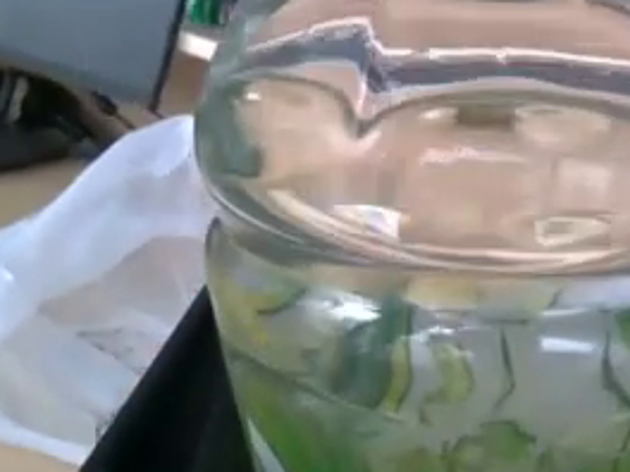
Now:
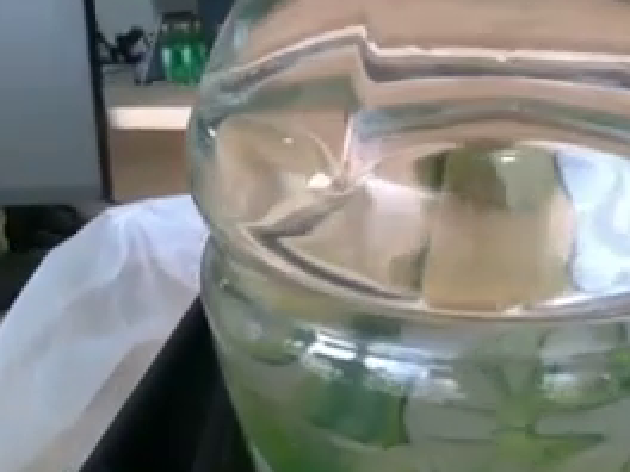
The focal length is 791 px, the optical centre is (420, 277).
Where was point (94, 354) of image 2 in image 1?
[130, 228]
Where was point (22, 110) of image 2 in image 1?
[104, 6]
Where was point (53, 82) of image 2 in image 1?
out of view
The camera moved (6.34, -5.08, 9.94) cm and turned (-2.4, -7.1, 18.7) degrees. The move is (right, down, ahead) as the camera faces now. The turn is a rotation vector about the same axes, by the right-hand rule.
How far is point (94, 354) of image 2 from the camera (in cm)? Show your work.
In image 1: (130, 228)
Lens distortion: small
With the camera's turn undone = (130, 228) rotated by (2.4, 7.1, -18.7) degrees = (229, 274)
Shift in x = 229 - 94 = 135 px
Pixels from centre = 229 - 420 = -191 px
Depth = (focal length * move right - pixels from centre * move ahead) / shift = (791 * 6.34 - (-191) * 9.94) / 135 = (5014.94 - (-1898.54)) / 135 = 6913.48 / 135 = 51.2 cm
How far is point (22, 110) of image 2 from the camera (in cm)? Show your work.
In image 1: (104, 6)
Lens distortion: small
With the camera's turn undone = (104, 6) rotated by (2.4, 7.1, -18.7) degrees = (136, 79)
Shift in x = 136 - 22 = 114 px
Pixels from centre = 136 - 420 = -284 px
Depth = (focal length * move right - pixels from centre * move ahead) / shift = (791 * 6.34 - (-284) * 9.94) / 114 = (5014.94 - (-2822.96)) / 114 = 7837.9 / 114 = 68.8 cm
